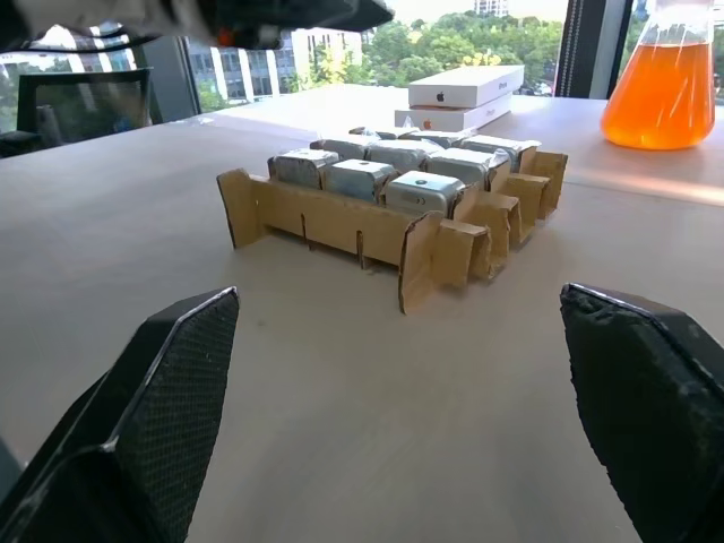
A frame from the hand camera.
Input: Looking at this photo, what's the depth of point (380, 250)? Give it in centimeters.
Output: ~26.2 cm.
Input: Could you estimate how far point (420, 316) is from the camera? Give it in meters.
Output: ~0.221 m.
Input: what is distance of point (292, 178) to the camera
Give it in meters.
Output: ~0.295 m.
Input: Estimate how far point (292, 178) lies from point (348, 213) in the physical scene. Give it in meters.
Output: ~0.052 m.
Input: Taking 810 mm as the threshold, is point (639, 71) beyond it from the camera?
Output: No.
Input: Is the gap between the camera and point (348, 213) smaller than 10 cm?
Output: No.
